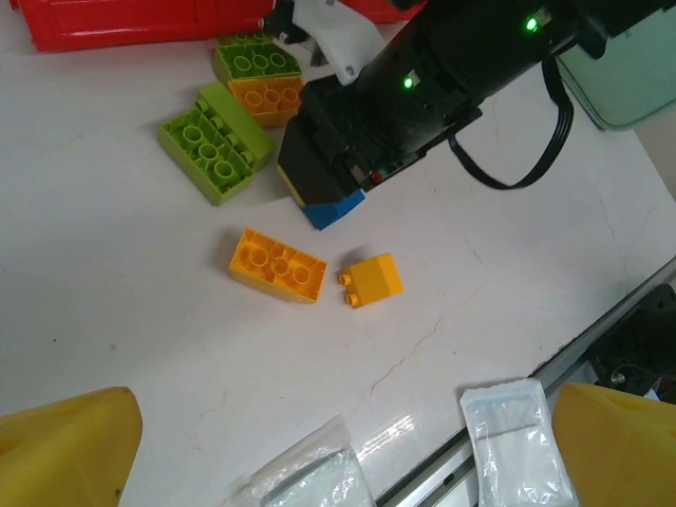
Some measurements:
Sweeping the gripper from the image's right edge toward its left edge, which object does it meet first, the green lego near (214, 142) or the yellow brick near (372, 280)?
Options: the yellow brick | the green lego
the yellow brick

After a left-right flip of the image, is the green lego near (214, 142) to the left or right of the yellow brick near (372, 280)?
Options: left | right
right

